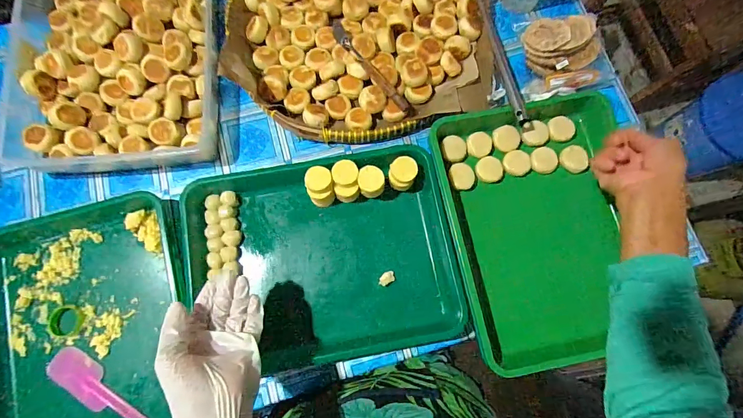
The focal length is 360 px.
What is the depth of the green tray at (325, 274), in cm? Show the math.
Edges: (186, 287), (451, 236)
Physical span ~ 37.9 cm
Span in pixels = sqrt((451 - 186)**2 + (287 - 236)**2) = 270 px
Depth = focal length * physical span / span in pixels = 360 * 37.9 / 270 = 50.5 cm
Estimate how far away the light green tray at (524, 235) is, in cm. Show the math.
Edges: (528, 105), (528, 374)
Physical span ~ 38.3 cm
Span in pixels = 374 - 105 = 269 px
Depth = focal length * physical span / span in pixels = 360 * 38.3 / 269 = 51.3 cm
